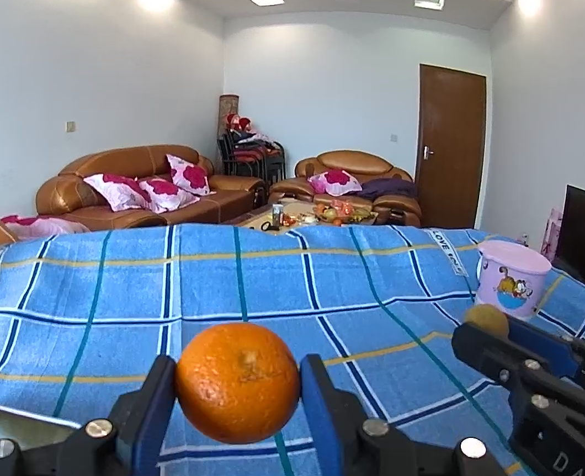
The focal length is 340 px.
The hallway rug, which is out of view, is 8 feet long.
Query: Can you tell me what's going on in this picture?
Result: Black gripper fingers are holding a round orange fruit near a blue checked cloth, with a pink container to the right and brown leather seating, patterned cushions and a brown door in the background.
Query: the depth at the spot at (198, 262)? Tell me briefly.
Result: The depth is 13.9 inches.
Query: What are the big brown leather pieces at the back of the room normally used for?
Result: They are sofas and armchairs, normally used for sitting and relaxing.
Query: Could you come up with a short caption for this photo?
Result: A gripper holds up an orange in front of a blue checked cloth in a living room.
Query: Please compute the straight-line distance between the spot at (299, 109) and the spot at (502, 344). Tell me briefly.
Result: Roughly 170.7 inches in a straight line.
Query: What's the as-the-crow-flies distance from the blue checked cloth located at (115, 298) to the orange located at (238, 382)? Tell me briefly.
Result: About 10.4 inches, straight-line.
Query: Please tell me the depth of the spot at (111, 164) as seen from the camera. Tell me briefly.
Result: Its depth is about 92.1 inches.
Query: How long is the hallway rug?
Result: 8 feet
